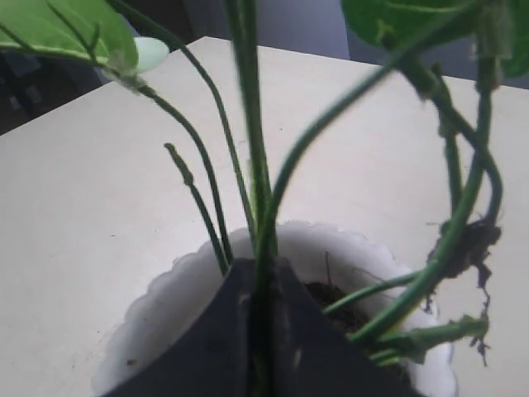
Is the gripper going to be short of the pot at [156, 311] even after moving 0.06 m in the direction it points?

no

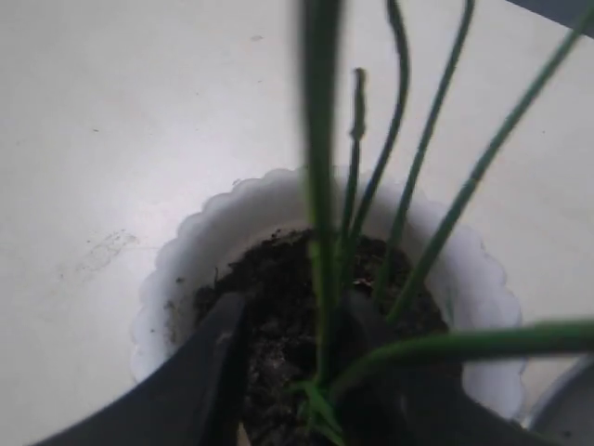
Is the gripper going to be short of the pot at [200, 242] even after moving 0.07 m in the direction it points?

no

